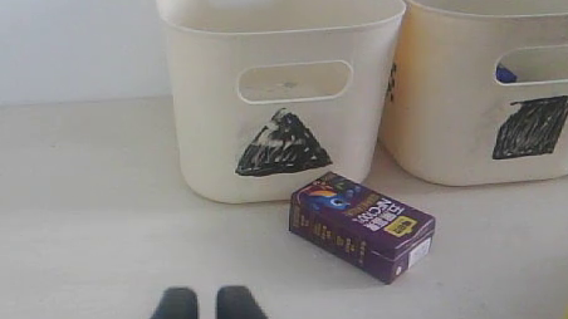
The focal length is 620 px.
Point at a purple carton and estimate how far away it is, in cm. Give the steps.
Pixel: (366, 227)
Endpoints: (293, 197), (423, 255)
Size in the image = √((423 - 293)² + (255 - 197)²) = 142 px
True size ≈ 9.3 cm
Distance = focal length · true size / size in the image = 620 · 9.3 / 142 = 40.6 cm
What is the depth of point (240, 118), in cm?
43.6
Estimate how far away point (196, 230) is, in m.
0.459
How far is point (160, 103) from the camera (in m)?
0.663
